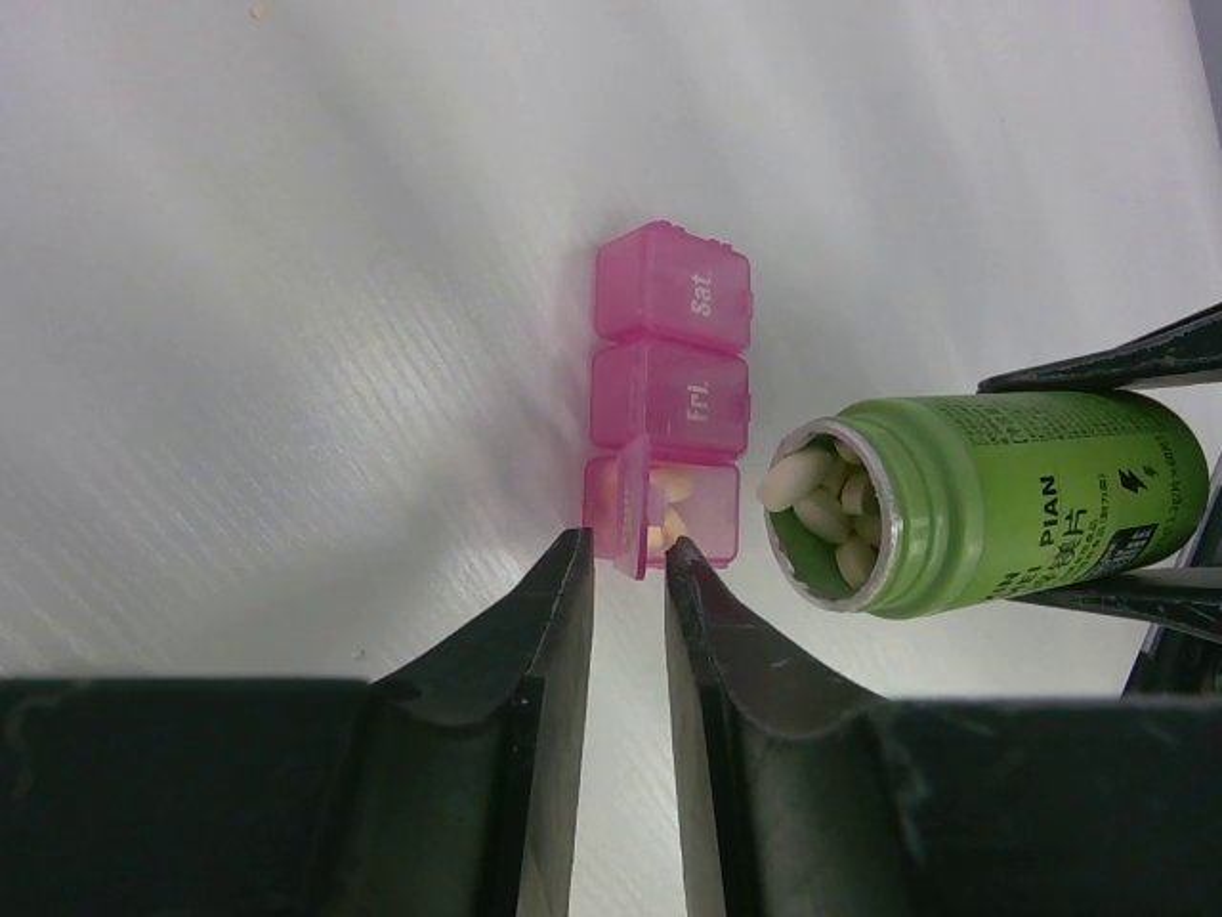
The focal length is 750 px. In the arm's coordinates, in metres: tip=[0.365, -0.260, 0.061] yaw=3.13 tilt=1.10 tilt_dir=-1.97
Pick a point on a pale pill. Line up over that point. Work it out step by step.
Pale pill: at (799, 472)
Where the gripper would land: (525, 551)
Offset right in the image ≈ 0.037 m
Offset up in the image ≈ 0.017 m
Image right, in the arm's axes = (cos(yaw), sin(yaw)) = (cos(3.13), sin(3.13)) = (-1.000, 0.012)
Image up, in the arm's axes = (-sin(yaw), cos(yaw)) = (-0.012, -1.000)
Move = offset right * image right + offset up * image up = 0.037 * (-1.000, 0.012) + 0.017 * (-0.012, -1.000) = (-0.037, -0.017) m
Goal = tip + move = (0.365, -0.260) + (-0.037, -0.017) = (0.328, -0.277) m
Distance to move = sqrt((-0.037)^2 + (-0.017)^2) = 0.041 m
Already lined up (within 0.02 m)? 0.041 >= 0.02, so no
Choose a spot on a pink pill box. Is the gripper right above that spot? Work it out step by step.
Pink pill box: at (646, 501)
Where the gripper would land: (525, 551)
Offset right in the image ≈ 0.017 m
Offset up in the image ≈ 0.011 m
Image right, in the arm's axes = (cos(yaw), sin(yaw)) = (cos(3.13), sin(3.13)) = (-1.000, 0.012)
Image up, in the arm's axes = (-sin(yaw), cos(yaw)) = (-0.012, -1.000)
Move = offset right * image right + offset up * image up = 0.017 * (-1.000, 0.012) + 0.011 * (-0.012, -1.000) = (-0.017, -0.011) m
Goal = tip + move = (0.365, -0.260) + (-0.017, -0.011) = (0.348, -0.271) m
Distance to move = sqrt((-0.017)^2 + (-0.011)^2) = 0.02025 m
Lined up (within 0.02 m)? 0.02025 >= 0.02, so no
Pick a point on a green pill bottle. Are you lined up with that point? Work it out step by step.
Green pill bottle: at (1028, 491)
Where the gripper would land: (525, 551)
Offset right in the image ≈ 0.069 m
Offset up in the image ≈ 0.013 m
Image right, in the arm's axes = (cos(yaw), sin(yaw)) = (cos(3.13), sin(3.13)) = (-1.000, 0.012)
Image up, in the arm's axes = (-sin(yaw), cos(yaw)) = (-0.012, -1.000)
Move = offset right * image right + offset up * image up = 0.069 * (-1.000, 0.012) + 0.013 * (-0.012, -1.000) = (-0.069, -0.012) m
Goal = tip + move = (0.365, -0.260) + (-0.069, -0.012) = (0.296, -0.272) m
Distance to move = sqrt((-0.069)^2 + (-0.012)^2) = 0.070 m
Lined up (within 0.02 m)? 0.070 >= 0.02, so no
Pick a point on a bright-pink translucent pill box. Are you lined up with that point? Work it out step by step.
Bright-pink translucent pill box: at (676, 285)
Where the gripper would land: (525, 551)
Offset right in the image ≈ 0.027 m
Offset up in the image ≈ 0.065 m
Image right, in the arm's axes = (cos(yaw), sin(yaw)) = (cos(3.13), sin(3.13)) = (-1.000, 0.012)
Image up, in the arm's axes = (-sin(yaw), cos(yaw)) = (-0.012, -1.000)
Move = offset right * image right + offset up * image up = 0.027 * (-1.000, 0.012) + 0.065 * (-0.012, -1.000) = (-0.028, -0.065) m
Goal = tip + move = (0.365, -0.260) + (-0.028, -0.065) = (0.337, -0.325) m
Distance to move = sqrt((-0.028)^2 + (-0.065)^2) = 0.071 m
Lined up (within 0.02 m)? 0.071 >= 0.02, so no
